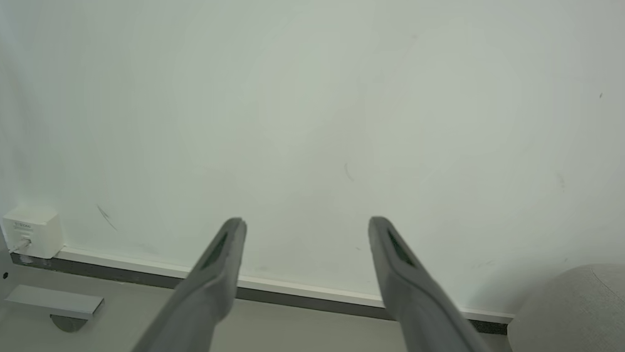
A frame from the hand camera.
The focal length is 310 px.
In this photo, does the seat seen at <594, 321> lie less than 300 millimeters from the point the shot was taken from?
nope
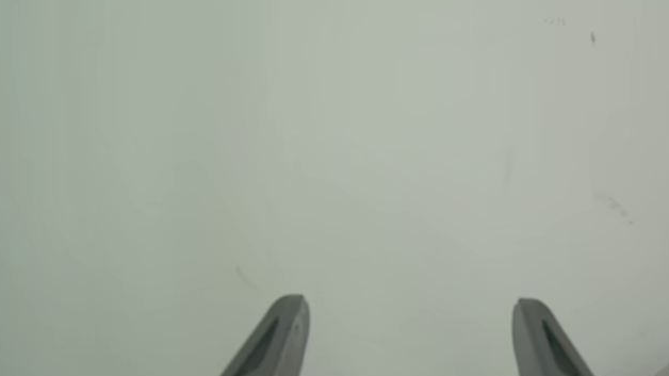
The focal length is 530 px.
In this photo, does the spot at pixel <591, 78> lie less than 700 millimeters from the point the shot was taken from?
yep
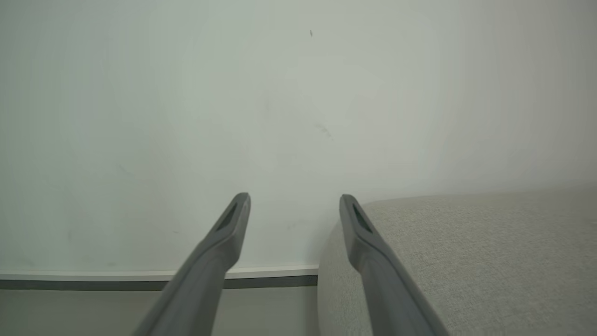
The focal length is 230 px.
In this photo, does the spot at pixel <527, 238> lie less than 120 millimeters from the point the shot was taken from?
nope
